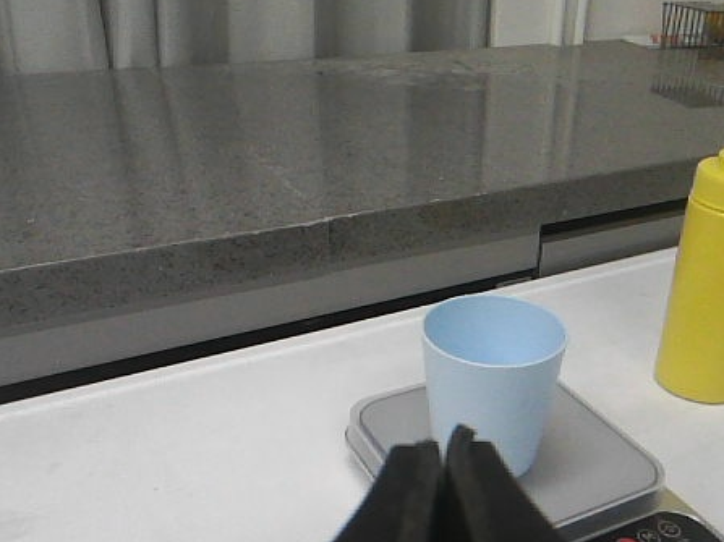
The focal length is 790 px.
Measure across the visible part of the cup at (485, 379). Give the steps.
Physical size ≈ 6.5 cm
Edge pixels: (425, 364), (550, 396)
Size in pixels = √((550 − 425)² + (396 − 364)²) = 129 px
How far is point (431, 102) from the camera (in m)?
0.961
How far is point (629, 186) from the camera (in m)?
0.749
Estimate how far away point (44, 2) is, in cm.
100.4
